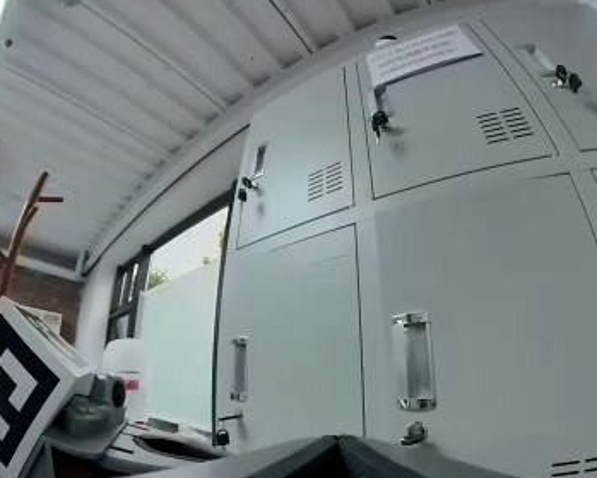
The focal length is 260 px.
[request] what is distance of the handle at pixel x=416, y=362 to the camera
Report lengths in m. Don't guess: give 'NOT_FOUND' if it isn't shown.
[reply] 0.24
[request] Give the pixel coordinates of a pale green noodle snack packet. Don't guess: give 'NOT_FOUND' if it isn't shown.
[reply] NOT_FOUND
